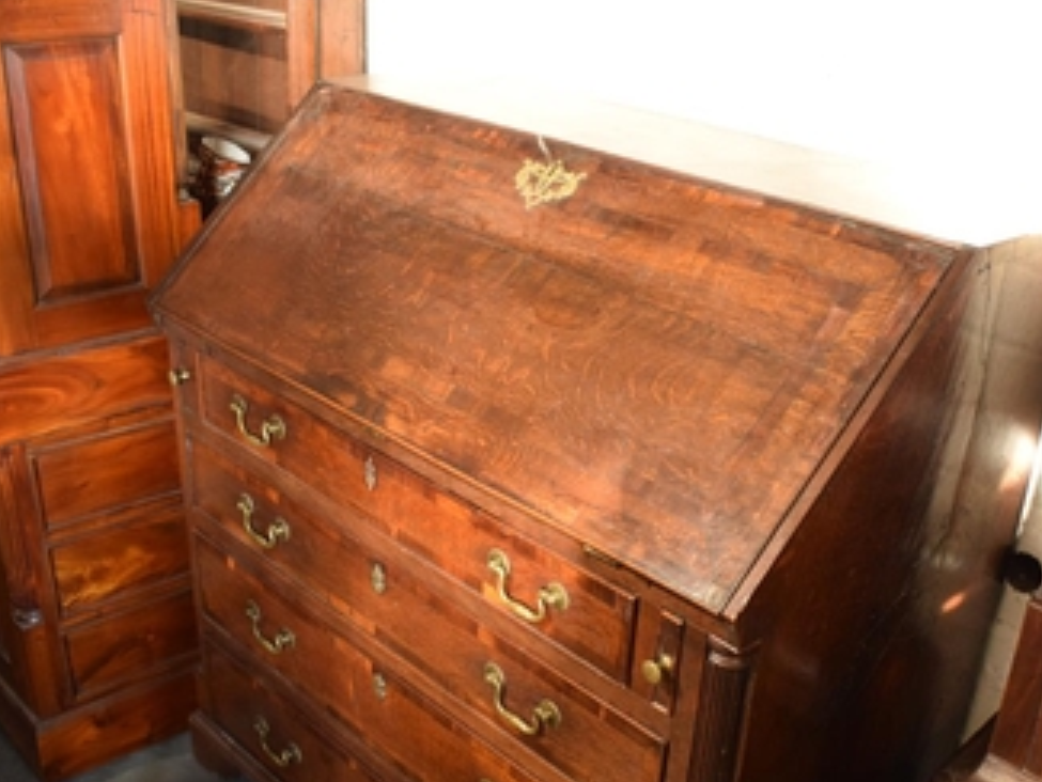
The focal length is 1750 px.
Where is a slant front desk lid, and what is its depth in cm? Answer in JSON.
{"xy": [565, 322], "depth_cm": 196.4}
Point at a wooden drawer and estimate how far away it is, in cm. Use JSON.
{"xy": [460, 674], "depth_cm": 212.2}
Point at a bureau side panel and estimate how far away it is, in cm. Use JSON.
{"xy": [864, 674], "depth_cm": 202.4}
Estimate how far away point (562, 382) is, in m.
1.932
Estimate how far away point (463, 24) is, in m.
2.642
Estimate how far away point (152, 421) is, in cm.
271.8
